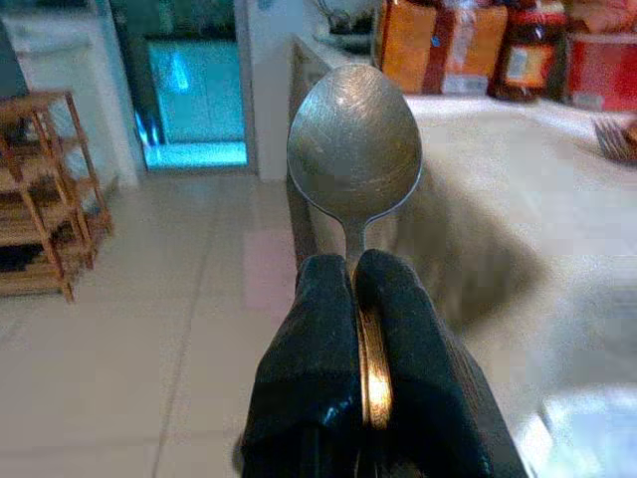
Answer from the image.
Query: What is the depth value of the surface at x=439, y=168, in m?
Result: 0.328
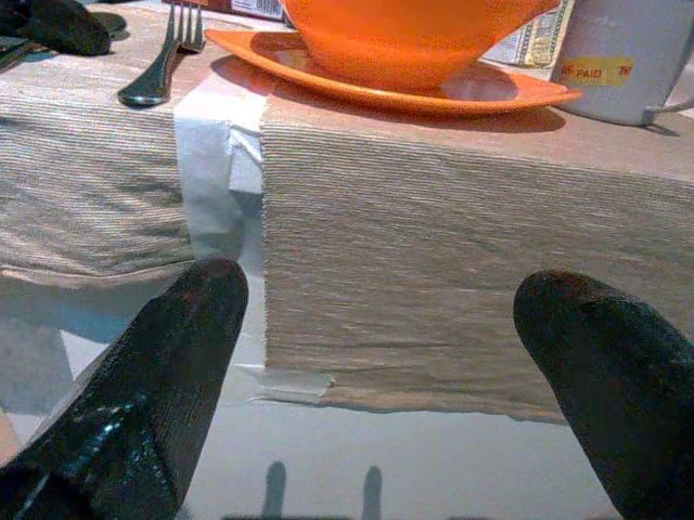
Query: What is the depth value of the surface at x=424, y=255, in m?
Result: 0.226
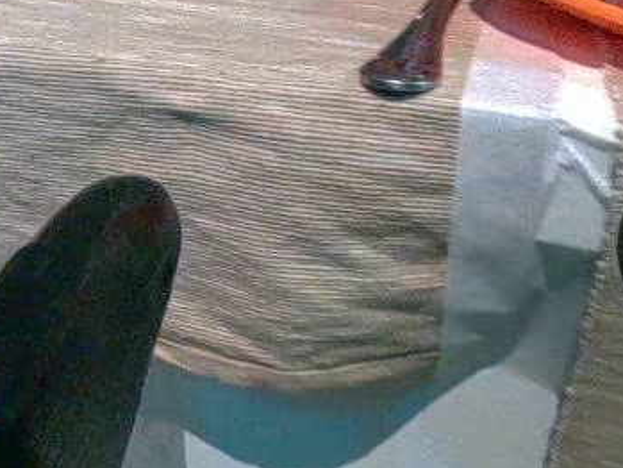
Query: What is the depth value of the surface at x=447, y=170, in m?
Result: 0.175
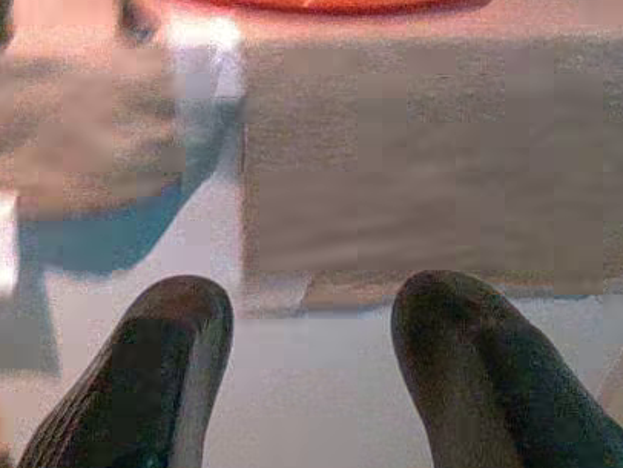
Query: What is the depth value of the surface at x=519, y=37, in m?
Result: 0.337
